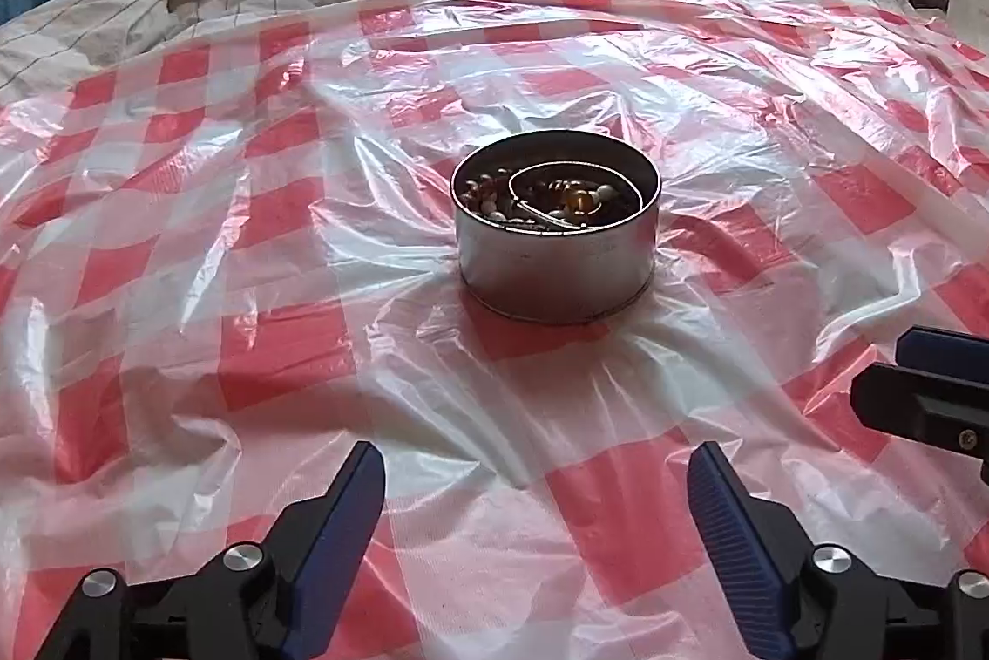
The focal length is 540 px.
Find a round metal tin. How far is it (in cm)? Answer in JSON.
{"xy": [557, 261], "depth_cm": 21.6}
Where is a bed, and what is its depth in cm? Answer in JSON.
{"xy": [127, 6], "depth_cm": 47.8}
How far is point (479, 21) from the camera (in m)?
0.50
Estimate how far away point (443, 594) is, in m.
0.14
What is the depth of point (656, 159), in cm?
31.7
